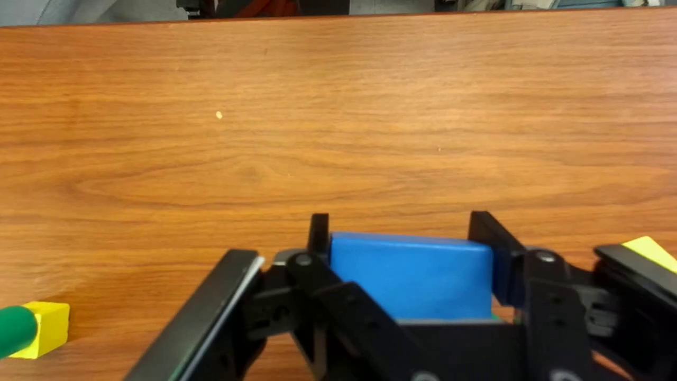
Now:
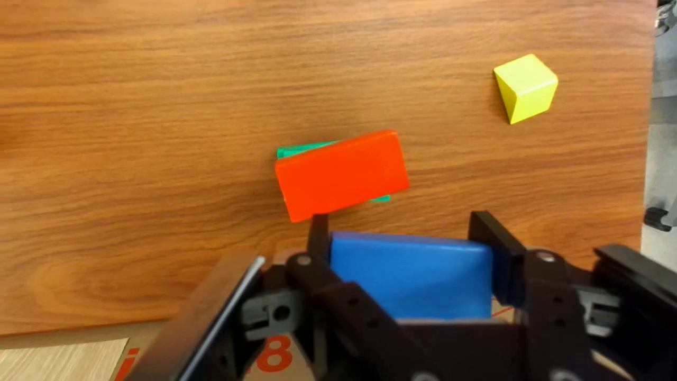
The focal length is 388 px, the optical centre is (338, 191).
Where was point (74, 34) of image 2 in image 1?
[235, 206]
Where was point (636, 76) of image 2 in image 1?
out of view
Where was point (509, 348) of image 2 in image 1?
on the gripper
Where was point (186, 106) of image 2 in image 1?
hidden
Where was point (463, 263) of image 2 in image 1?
moved
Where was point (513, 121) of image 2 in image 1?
hidden
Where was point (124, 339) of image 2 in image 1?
out of view
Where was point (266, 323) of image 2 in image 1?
on the gripper
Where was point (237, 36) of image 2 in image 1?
[369, 211]
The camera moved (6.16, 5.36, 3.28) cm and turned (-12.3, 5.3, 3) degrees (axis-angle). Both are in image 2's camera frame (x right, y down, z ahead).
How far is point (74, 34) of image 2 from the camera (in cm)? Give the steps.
Match in image 1: (235, 206)
Lens distortion: small
Corrected for the turn = (235, 206) rotated by (12.3, -5.3, -3) degrees = (192, 128)
Parallax in x = 192 - 74 = 118 px
Pixels from centre = 192 - 338 = -146 px
Depth = (focal length * move right - pixels from centre * move ahead) / parallax = (388 * 6.16 - (-146) * 3.28) / 118 = (2390.08 - (-478.88)) / 118 = 2868.96 / 118 = 24.3 cm
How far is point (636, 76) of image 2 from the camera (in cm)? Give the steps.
Match in image 1: out of view, so can't triangulate
Estimated depth ≈ 27.6 cm
